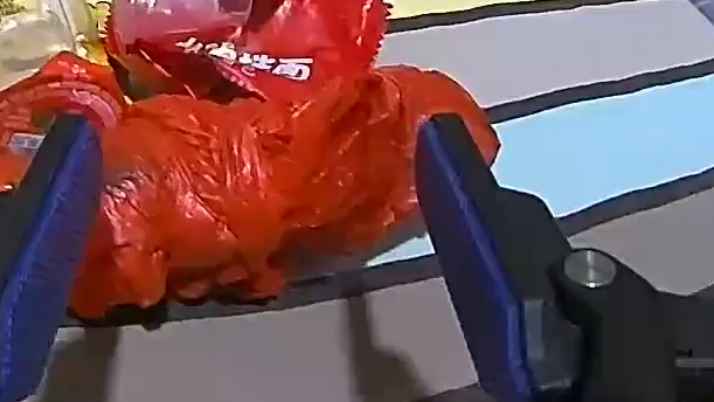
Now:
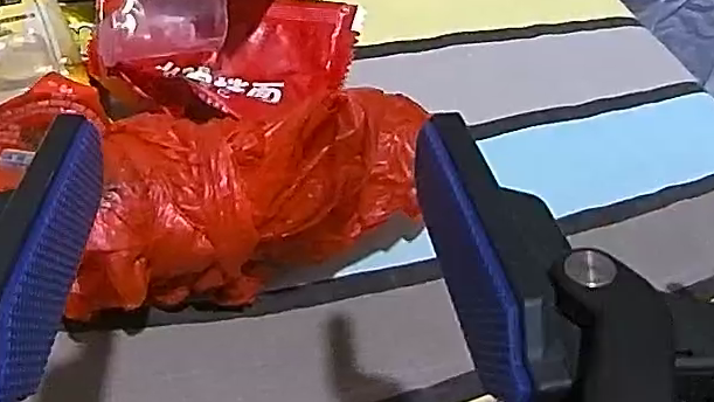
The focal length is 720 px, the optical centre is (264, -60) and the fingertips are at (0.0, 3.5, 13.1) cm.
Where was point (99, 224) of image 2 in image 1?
[113, 216]
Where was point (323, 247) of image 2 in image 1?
[353, 237]
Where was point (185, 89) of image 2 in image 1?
[208, 67]
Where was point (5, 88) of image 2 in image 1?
[17, 68]
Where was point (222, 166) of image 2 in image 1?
[246, 152]
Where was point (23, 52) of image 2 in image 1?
[37, 29]
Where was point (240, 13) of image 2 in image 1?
out of view
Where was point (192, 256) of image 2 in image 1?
[213, 248]
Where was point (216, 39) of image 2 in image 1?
[241, 13]
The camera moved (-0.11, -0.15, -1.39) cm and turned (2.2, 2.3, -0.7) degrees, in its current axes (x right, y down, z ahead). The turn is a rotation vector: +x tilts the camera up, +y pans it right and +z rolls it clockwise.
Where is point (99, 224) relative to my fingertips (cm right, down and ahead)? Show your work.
In image 1: (113, 216)
Lens distortion: too large to triangulate
Depth ≈ 15.9 cm
Right of the camera ≈ -3.9 cm
Down from the camera ≈ 6.8 cm
From the fingertips = (right, down, depth) − fingertips = (-3.9, 6.8, 15.9) − (0.0, 3.5, 13.1) = (-3.9, 3.3, 2.8) cm
Between the fingers? no
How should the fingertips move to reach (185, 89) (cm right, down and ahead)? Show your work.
In image 1: (208, 67)
Lens distortion: small
With the camera's turn undone = (208, 67) rotated by (-2.2, -2.3, 0.7) degrees = (177, 95)
Disparity in x = 177 − 185 = -8 px, too small to triangulate
Depth ≈ 22.4 cm
Right of the camera = (x − centre x) × depth ÷ focal length = (185 − 264) × 22.4 ÷ 720 = -2.5 cm
Down from the camera = (y − centre y) × depth ÷ focal length = (89 − (-60)) × 22.4 ÷ 720 = 4.6 cm
From the fingertips = (right, down, depth) − fingertips = (-2.5, 4.6, 22.4) − (0.0, 3.5, 13.1) = (-2.5, 1.1, 9.3) cm
Between the fingers? no
